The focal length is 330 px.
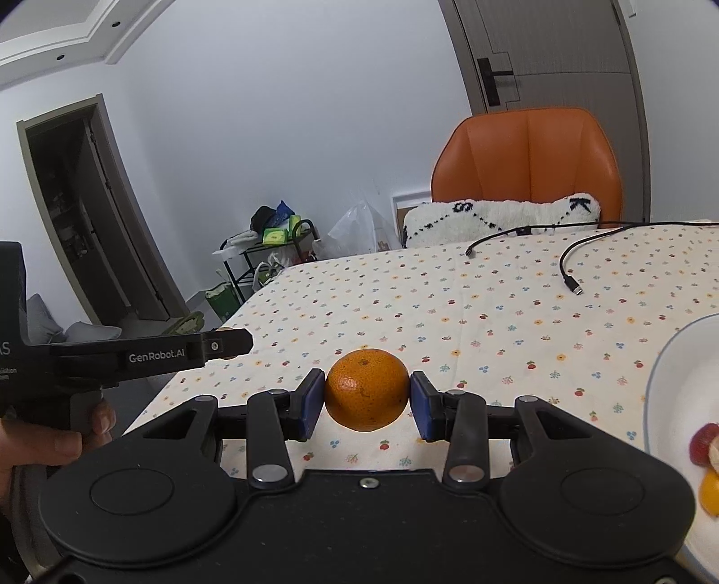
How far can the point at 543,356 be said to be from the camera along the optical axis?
0.775 ft

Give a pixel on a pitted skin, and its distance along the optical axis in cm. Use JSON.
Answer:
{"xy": [366, 390], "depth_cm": 12.2}

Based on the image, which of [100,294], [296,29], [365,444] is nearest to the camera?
[365,444]

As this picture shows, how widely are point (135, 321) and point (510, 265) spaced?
359.3 centimetres

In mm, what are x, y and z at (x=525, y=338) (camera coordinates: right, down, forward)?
(130, 36, 259)

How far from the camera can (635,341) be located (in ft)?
0.680

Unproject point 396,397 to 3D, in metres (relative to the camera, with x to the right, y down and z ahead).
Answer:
(0.010, 0.039, 0.125)

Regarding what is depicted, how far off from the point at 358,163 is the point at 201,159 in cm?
114.5

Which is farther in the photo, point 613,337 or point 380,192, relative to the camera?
point 380,192

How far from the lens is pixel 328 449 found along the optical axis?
222 millimetres

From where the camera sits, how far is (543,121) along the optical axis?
0.646 m

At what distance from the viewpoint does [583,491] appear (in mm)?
44

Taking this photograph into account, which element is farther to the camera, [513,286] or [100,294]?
[100,294]

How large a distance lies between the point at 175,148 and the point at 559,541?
2622mm

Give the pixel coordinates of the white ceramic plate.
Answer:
[661, 382]

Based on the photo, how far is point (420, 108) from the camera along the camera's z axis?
4.636 feet

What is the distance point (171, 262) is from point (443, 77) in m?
2.375

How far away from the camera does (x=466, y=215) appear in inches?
28.21

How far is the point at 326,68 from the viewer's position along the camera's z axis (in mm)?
1421
